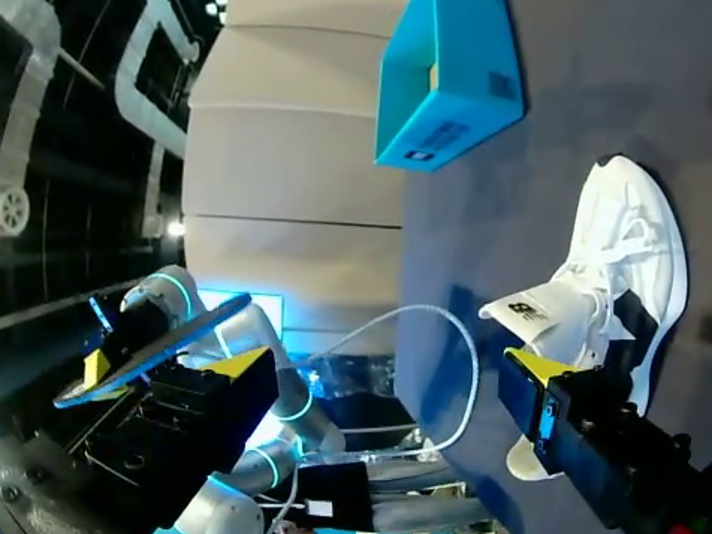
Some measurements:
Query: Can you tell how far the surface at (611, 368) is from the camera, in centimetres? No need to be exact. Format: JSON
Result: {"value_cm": 17}
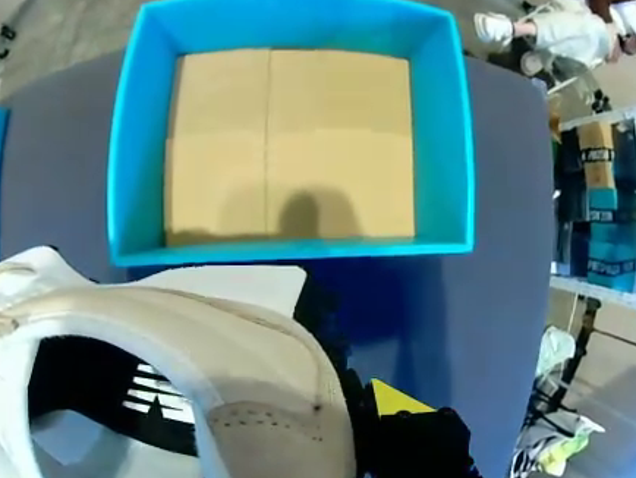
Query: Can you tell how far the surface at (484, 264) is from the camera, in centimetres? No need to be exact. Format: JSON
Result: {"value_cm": 46}
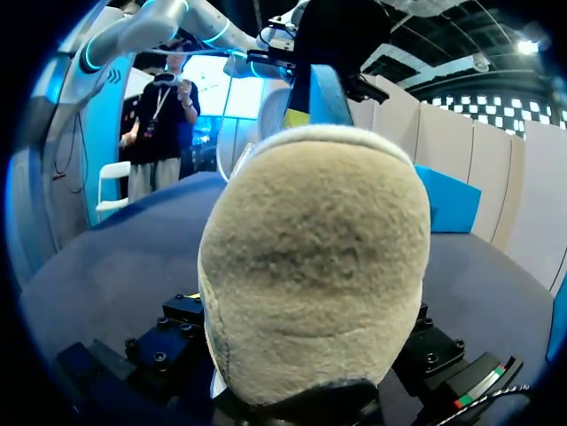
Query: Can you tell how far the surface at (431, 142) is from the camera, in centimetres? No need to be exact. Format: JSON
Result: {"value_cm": 166}
